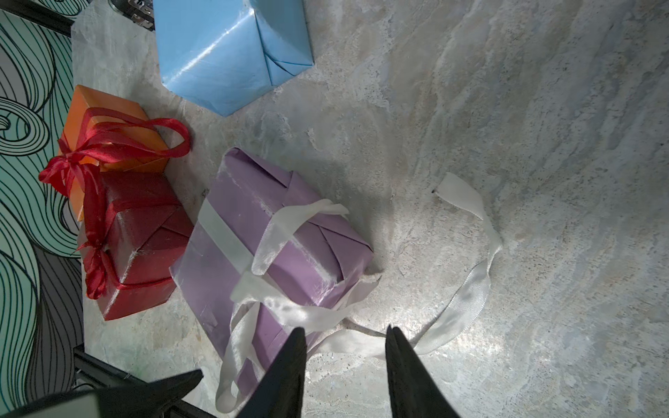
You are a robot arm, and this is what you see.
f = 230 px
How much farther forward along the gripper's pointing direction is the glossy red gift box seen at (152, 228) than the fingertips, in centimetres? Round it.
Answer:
Approximately 19cm.
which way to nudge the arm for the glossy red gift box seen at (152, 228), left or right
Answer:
Left.
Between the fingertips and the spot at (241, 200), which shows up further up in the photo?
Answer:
The spot at (241, 200).
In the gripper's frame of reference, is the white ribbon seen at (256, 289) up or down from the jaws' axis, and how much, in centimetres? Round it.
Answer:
3cm down.
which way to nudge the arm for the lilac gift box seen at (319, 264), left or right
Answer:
Left.
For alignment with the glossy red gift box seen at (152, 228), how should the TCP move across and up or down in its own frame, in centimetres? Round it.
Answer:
24cm to the left; 7cm down.
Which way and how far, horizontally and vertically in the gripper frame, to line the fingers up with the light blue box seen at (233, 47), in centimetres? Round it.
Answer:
10cm to the left; 11cm up.
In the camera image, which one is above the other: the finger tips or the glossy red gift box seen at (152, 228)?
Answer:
The glossy red gift box seen at (152, 228).
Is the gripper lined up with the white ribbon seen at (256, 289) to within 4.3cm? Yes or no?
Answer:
No.
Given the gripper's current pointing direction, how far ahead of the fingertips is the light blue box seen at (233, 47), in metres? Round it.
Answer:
Approximately 0.18m.
